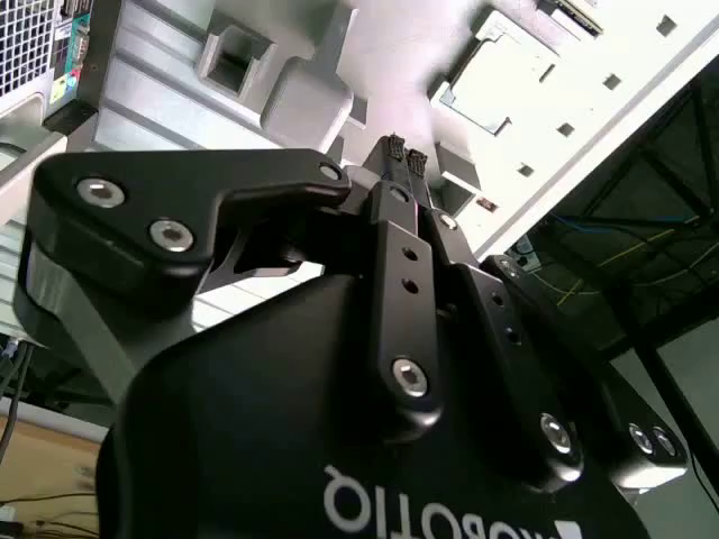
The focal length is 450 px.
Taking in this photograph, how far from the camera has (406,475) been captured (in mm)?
68

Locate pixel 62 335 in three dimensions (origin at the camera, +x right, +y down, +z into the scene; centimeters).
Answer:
(-5.7, 1.3, 8.6)

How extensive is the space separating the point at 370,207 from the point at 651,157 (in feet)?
4.235

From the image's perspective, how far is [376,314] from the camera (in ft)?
0.270

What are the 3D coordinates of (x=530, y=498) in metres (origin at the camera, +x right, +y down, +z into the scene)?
(0.030, 0.040, 0.076)

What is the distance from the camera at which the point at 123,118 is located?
325 millimetres

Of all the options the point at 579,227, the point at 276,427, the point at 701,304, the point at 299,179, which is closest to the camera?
the point at 276,427

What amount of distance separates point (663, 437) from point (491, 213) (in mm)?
289

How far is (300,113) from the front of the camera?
17.1 cm

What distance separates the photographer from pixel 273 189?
0.335ft

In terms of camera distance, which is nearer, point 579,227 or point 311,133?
point 311,133

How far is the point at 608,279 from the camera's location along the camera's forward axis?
1451 mm

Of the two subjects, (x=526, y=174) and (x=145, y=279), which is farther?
(x=526, y=174)

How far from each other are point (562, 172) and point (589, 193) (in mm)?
1031

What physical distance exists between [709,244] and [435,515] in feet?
5.566

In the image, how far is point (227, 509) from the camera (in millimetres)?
52

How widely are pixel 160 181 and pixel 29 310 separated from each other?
36 millimetres

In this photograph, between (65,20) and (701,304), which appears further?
(701,304)

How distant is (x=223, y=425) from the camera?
0.060m

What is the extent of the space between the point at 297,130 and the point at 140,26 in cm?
18.8

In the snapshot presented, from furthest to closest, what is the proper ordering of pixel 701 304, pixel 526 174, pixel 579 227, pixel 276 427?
pixel 579 227 → pixel 701 304 → pixel 526 174 → pixel 276 427

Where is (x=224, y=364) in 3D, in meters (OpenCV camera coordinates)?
(-0.020, 0.015, 0.067)

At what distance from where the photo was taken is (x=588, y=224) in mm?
1205
